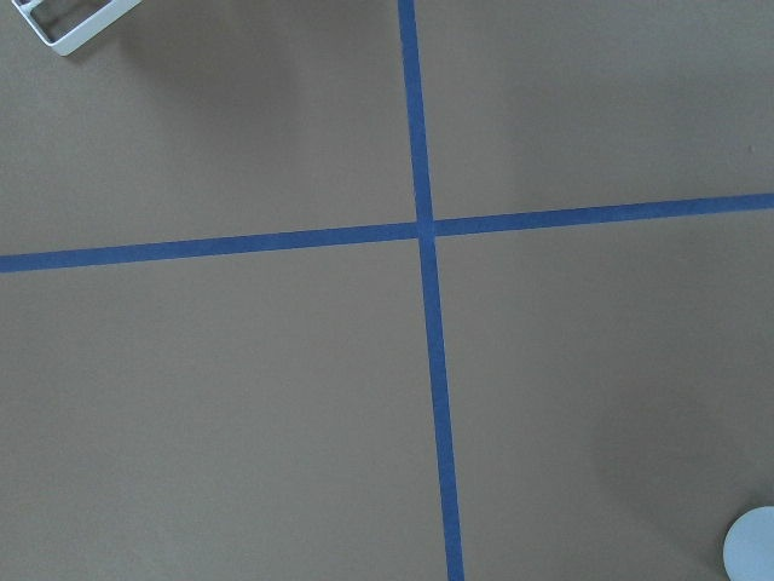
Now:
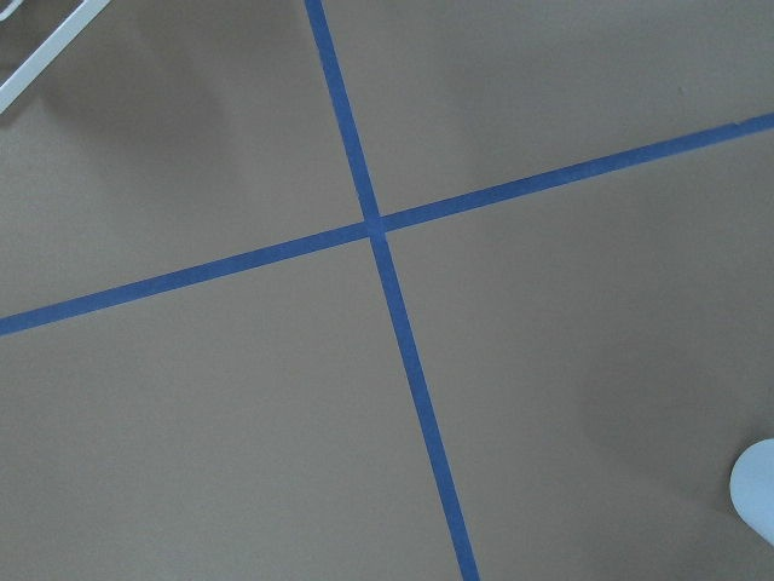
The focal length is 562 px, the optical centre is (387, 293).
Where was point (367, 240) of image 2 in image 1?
[415, 241]
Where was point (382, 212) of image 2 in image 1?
[436, 216]
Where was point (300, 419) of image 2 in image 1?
[318, 404]
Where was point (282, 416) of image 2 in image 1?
[301, 399]
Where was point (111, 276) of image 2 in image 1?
[158, 230]
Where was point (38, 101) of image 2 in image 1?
[115, 43]
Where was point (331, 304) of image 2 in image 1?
[369, 297]
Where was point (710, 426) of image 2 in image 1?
[716, 483]
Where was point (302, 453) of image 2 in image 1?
[315, 438]
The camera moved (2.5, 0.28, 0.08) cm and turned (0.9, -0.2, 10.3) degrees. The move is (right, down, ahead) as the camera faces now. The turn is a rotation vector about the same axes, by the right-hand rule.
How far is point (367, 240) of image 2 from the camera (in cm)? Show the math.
In image 1: (415, 241)
Lens distortion: small
Without the rotation = (415, 241) rotated by (-0.9, 0.2, -10.3) degrees = (408, 246)
Disparity in x = 408 − 367 = 41 px
Pixels from centre = 408 − 387 = 21 px
Depth = (focal length × move right − pixels from centre × move ahead) ÷ disparity = (562 × 2.5 − 21 × 0.08) ÷ 41 = (1405 − 1.68) ÷ 41 = 1403.32 ÷ 41 = 34.2 cm
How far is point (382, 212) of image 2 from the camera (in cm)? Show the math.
In image 1: (436, 216)
Lens distortion: small
Without the rotation = (436, 216) rotated by (-0.9, 0.2, -10.3) degrees = (424, 217)
Disparity in x = 424 − 382 = 42 px
Pixels from centre = 424 − 387 = 37 px
Depth = (focal length × move right − pixels from centre × move ahead) ÷ disparity = (562 × 2.5 − 37 × 0.08) ÷ 42 = (1405 − 2.96) ÷ 42 = 1402.04 ÷ 42 = 33.4 cm
